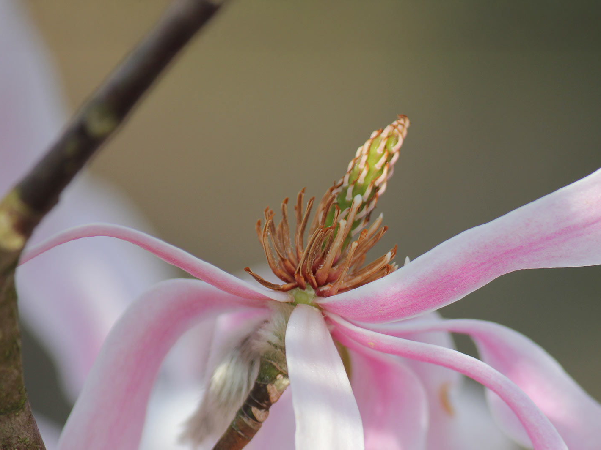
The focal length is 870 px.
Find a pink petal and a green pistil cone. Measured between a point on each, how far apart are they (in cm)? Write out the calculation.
Pink petal: at (162, 253), depth ≈ 8.4 cm
Green pistil cone: at (370, 171), depth ≈ 10.3 cm
Gap in the image plane ≈ 2.3 cm
Depth gap = 10.3 - 8.4 = 1.9 cm
Straight-line distance = sqrt(gap in the image plane^2 + depth gap^2) = sqrt(2.3^2 + 1.9^2) = 3.0 cm
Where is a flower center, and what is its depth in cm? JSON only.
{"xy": [334, 225], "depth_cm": 9.9}
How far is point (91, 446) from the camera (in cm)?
9.4
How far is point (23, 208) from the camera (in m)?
0.064
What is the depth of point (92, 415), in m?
0.093
